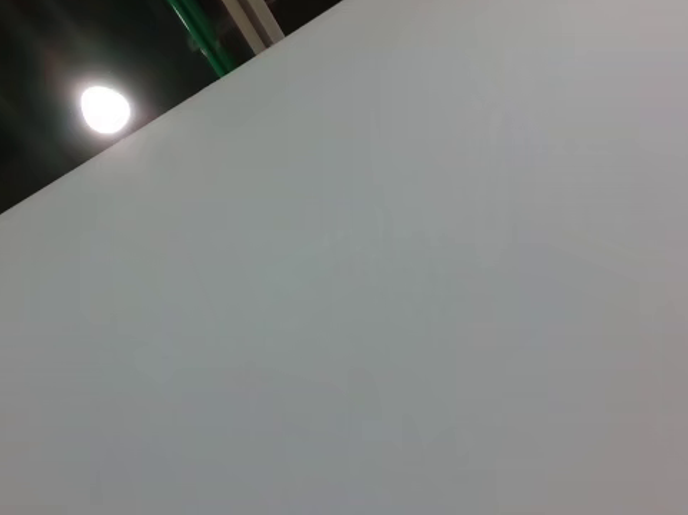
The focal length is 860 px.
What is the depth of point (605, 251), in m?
0.631
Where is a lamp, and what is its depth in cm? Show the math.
Position in the image: (103, 108)
Edge pixels: (87, 125), (119, 93)
Size in the image = √((119 − 87)² + (125 − 93)²) = 45 px
Actual size ≈ 19.2 cm
Distance from the camera = focal length × actual size ÷ size in the image = 860 × 19.2 ÷ 45 = 366.9 cm
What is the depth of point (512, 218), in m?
0.708
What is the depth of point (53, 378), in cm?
88.1
